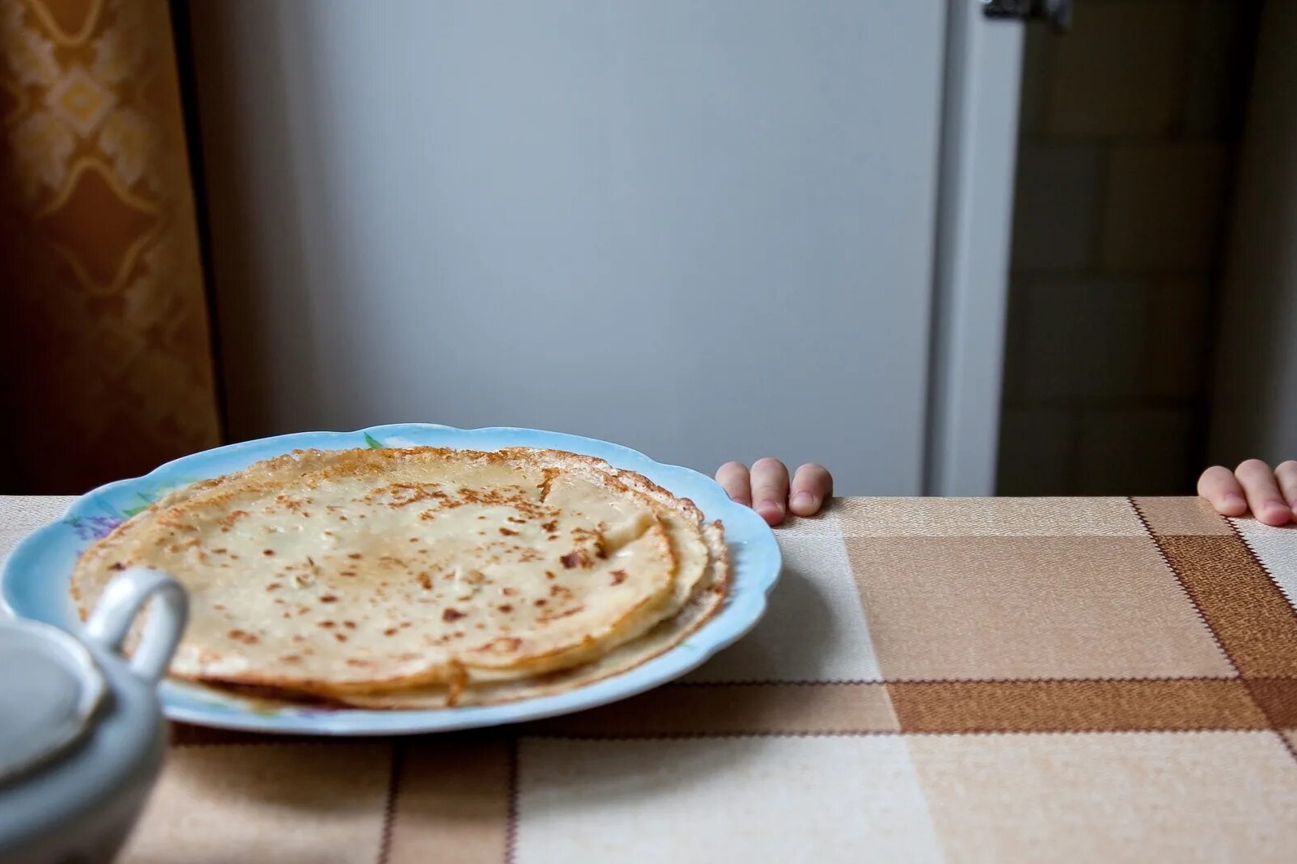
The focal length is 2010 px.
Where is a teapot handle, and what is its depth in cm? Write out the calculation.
Pixel: (126, 610)
Opposite edges: (137, 567), (145, 681)
Apparent size = √((145 - 137)² + (681 - 567)²) = 114 px
Actual size ≈ 3.1 cm
Distance from the camera = focal length × actual size / apparent size = 2010 × 3.1 / 114 = 54.7 cm
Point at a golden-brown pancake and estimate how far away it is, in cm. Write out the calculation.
Pixel: (422, 570)
Opposite edges: (75, 575), (727, 566)
Apparent size = √((727 - 75)² + (575 - 566)²) = 652 px
Actual size ≈ 21.7 cm
Distance from the camera = focal length × actual size / apparent size = 2010 × 21.7 / 652 = 66.9 cm
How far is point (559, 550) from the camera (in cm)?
69.0
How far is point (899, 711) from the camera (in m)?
0.646
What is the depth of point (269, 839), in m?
0.575
